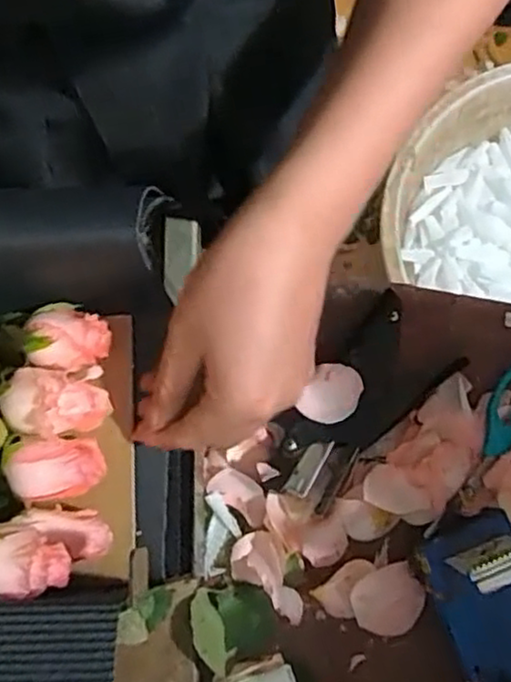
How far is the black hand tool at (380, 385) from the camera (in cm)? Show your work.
Edge pixels: (401, 323), (273, 462)
Actual span across the view ≈ 12.6 cm
Span in the image = √((401 - 273)² + (462 - 323)²) = 189 px
Focal length ≈ 680 px
Depth = focal length × actual span / span in the image = 680 × 12.6 / 189 = 45.3 cm
